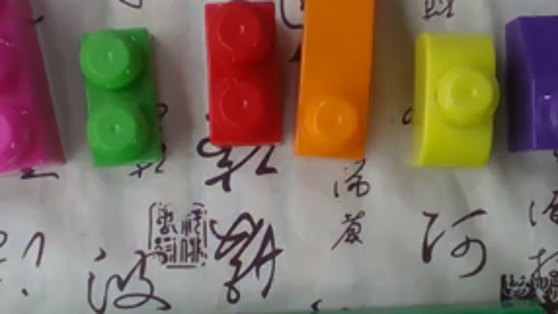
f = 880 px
**Along the viewing direction, how far away is pixel 287,162?
Options: 183.2 centimetres | 42.4 centimetres | 88.2 centimetres**
42.4 centimetres

**In this picture, how far from the camera is pixel 242,213?
Options: 75.0 centimetres | 42.3 centimetres**
42.3 centimetres

**Depth reading at pixel 365,275?
Options: 42.2 centimetres | 13.4 centimetres | 23.8 centimetres**
42.2 centimetres

**Compute the norm of the vector from pixel 242,213 to pixel 139,176.
Options: 5.3 centimetres | 2.5 centimetres | 11.3 centimetres**
5.3 centimetres

**Does the gap between the lens and pixel 2,47 exceed 20 centimetres?
Options: Yes | No**
Yes

**depth of pixel 139,176
Options: 20.8 centimetres | 42.3 centimetres**
42.3 centimetres

